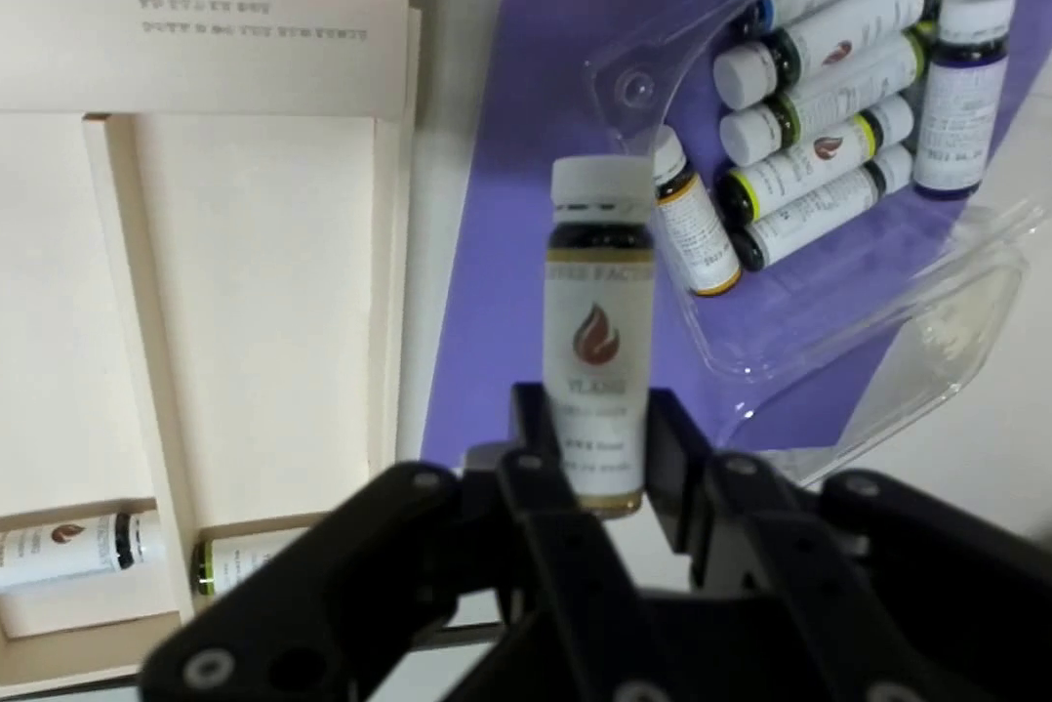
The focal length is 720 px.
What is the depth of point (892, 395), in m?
0.427
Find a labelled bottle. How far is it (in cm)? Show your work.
Position in the image: (834, 205)
Endpoints: (738, 256), (912, 161)
Span in pixels = √((912 - 738)² + (256 - 161)²) = 198 px
Real span ≈ 8.3 cm
Distance from the camera = focal length × real span / span in pixels = 720 × 8.3 / 198 = 30.2 cm
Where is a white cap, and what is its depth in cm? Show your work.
Position in the image: (748, 80)
Endpoints: (733, 48), (757, 101)
Span in pixels = √((757 - 733)² + (101 - 48)²) = 58 px
Real span ≈ 2.1 cm
Distance from the camera = focal length × real span / span in pixels = 720 × 2.1 / 58 = 26.1 cm
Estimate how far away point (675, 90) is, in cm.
28.1
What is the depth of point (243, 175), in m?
0.251
